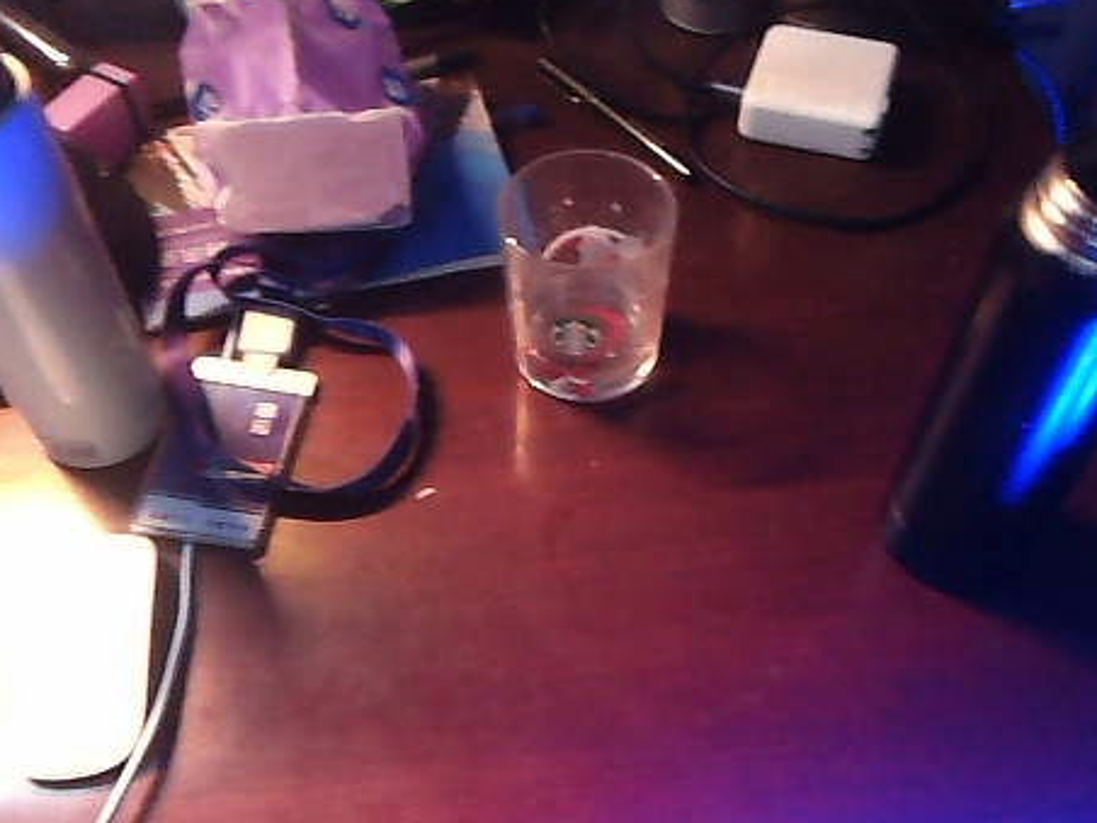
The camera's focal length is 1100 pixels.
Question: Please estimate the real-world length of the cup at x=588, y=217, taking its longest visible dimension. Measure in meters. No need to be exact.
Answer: 0.11 meters

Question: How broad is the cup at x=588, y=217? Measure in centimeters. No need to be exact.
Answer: 7 centimeters

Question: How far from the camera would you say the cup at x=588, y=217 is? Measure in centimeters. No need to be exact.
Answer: 52 centimeters

